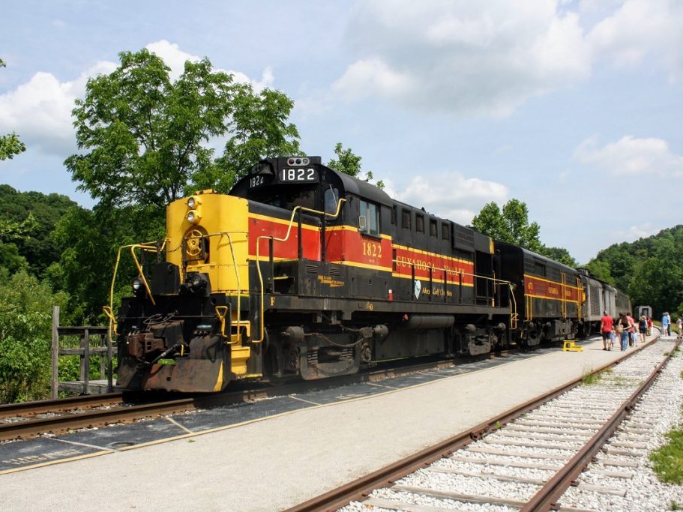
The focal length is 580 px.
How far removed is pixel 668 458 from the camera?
19.2ft

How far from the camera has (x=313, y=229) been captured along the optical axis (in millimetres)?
10903

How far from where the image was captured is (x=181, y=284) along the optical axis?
925 cm

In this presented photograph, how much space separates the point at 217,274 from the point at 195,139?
1324cm

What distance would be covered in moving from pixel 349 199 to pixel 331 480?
6726mm

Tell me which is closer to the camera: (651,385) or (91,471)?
(91,471)

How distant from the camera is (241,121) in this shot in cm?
2300

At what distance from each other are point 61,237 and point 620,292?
40.3 metres

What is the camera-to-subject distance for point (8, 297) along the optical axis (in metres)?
13.9

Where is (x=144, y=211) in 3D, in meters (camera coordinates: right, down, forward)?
(-7.37, -1.68, 21.48)

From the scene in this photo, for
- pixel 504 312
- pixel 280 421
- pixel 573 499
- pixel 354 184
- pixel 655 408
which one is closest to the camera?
pixel 573 499

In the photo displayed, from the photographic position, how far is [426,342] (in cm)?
1488

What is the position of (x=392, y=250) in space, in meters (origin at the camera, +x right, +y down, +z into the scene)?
(1.13, -0.13, 12.79)

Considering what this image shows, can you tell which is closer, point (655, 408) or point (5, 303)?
point (655, 408)

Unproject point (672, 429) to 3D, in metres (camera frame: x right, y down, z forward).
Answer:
(4.31, 2.26, 7.54)

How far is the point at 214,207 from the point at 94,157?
505 inches

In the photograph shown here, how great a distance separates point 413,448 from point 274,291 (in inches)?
160

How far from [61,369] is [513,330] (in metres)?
14.2

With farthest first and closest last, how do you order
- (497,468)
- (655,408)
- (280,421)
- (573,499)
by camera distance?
(655,408) → (280,421) → (497,468) → (573,499)

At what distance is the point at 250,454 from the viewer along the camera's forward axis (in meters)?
6.04

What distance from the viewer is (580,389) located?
1131 cm

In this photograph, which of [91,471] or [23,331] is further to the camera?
[23,331]

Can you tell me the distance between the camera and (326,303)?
10.3 meters
